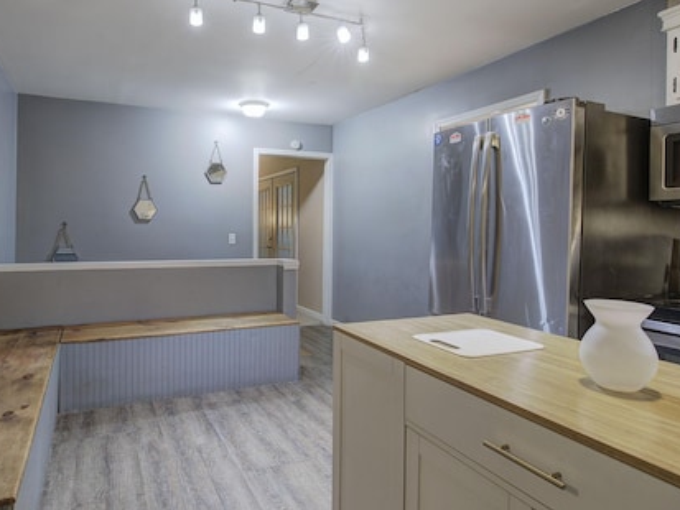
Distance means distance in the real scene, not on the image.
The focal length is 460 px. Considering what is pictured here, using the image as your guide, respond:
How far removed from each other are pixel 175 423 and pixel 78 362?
762 millimetres

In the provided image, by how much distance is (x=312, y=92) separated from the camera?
4.11 metres

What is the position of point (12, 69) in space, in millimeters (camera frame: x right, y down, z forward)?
(-2621, -1484, 3199)

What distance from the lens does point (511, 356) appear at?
52.3 inches

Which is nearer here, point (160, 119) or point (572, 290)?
point (572, 290)

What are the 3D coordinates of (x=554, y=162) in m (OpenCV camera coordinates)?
(0.98, -0.45, 2.32)

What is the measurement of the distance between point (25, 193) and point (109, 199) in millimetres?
765

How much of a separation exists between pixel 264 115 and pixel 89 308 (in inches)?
113

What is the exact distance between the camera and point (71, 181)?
411 centimetres

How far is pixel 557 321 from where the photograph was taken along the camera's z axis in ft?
7.67

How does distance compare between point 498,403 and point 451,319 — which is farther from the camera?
point 451,319

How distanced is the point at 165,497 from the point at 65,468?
24.3 inches

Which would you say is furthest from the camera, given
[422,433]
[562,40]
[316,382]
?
[316,382]

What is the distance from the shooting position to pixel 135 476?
220 cm

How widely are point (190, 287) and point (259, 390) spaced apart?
38.2 inches

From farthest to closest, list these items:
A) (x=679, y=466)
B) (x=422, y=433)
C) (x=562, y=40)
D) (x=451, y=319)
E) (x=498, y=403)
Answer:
(x=562, y=40) → (x=451, y=319) → (x=422, y=433) → (x=498, y=403) → (x=679, y=466)

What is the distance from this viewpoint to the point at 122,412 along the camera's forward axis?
9.46ft

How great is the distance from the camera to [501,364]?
1.24 metres

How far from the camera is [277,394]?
3.38 meters

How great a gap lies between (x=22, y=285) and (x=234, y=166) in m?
2.60

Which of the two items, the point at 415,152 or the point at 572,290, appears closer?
the point at 572,290

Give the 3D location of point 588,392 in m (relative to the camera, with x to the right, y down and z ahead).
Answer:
(0.50, 0.28, 1.07)

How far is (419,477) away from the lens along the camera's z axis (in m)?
1.21
